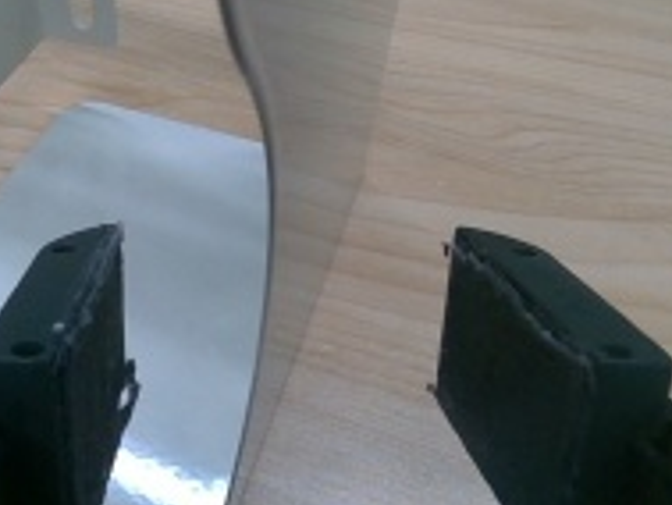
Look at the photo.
> What is the true 3D distance from pixel (616, 282) to pixel (353, 400)?
1: 4.1 centimeters 2: 7.6 centimeters 3: 2.2 centimeters
2: 7.6 centimeters
> Which of pixel (140, 378) and pixel (616, 282) is at the greater distance from the camera?
1: pixel (140, 378) 2: pixel (616, 282)
2: pixel (616, 282)
> Depth of pixel (353, 400) from the viewer?
1: 4.9 centimeters 2: 8.9 centimeters 3: 29.2 centimeters 4: 16.2 centimeters
4: 16.2 centimeters
> Depth of pixel (631, 97) from the viewer?
1: 41.5 centimeters 2: 16.1 centimeters 3: 66.7 centimeters 4: 25.8 centimeters
4: 25.8 centimeters
